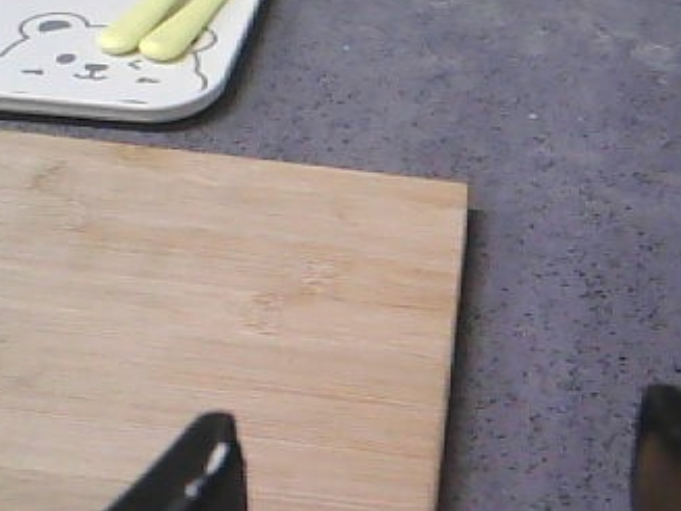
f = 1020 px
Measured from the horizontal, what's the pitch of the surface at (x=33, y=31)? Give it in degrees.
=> 1
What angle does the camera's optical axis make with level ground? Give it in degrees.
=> 39
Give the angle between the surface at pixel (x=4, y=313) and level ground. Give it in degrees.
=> 0
